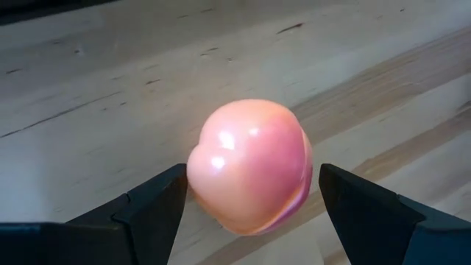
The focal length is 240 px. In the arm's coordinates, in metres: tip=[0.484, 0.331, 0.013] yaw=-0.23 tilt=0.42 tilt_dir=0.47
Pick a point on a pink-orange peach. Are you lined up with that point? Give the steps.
Pink-orange peach: at (249, 159)
Where the gripper would land: (259, 176)
Gap right in the image ≈ -0.011 m
Gap up in the image ≈ 0.011 m
Image right, in the arm's axes = (cos(yaw), sin(yaw)) = (cos(-0.23), sin(-0.23)) = (0.974, -0.228)
Image up, in the arm's axes = (-sin(yaw), cos(yaw)) = (0.228, 0.974)
Move = gap right × image right + gap up × image up = -0.011 × (0.974, -0.228) + 0.011 × (0.228, 0.974) = (-0.008, 0.013) m
Target = tip + move = (0.484, 0.331) + (-0.008, 0.013) = (0.476, 0.344) m
Length of the move = √((-0.008)² + 0.013²) = 0.015 m
Lined up (within 0.02 m)? 0.015 < 0.02, so yes
